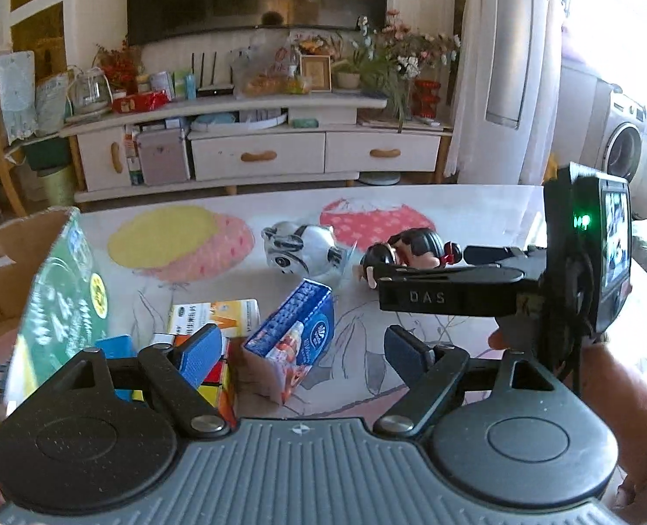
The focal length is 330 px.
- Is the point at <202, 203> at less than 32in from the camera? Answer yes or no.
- Yes
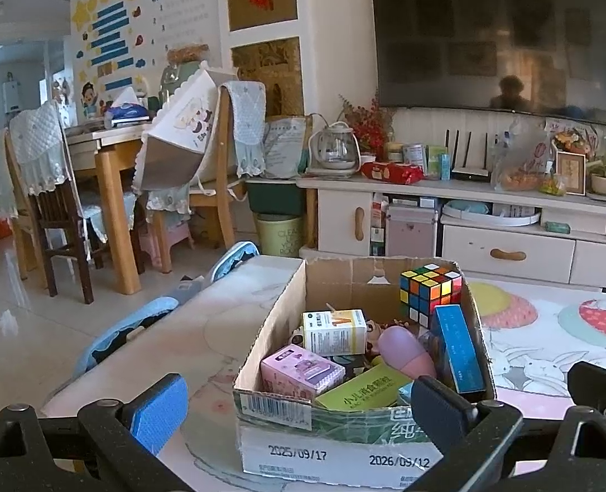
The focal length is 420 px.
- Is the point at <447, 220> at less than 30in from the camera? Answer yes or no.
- No
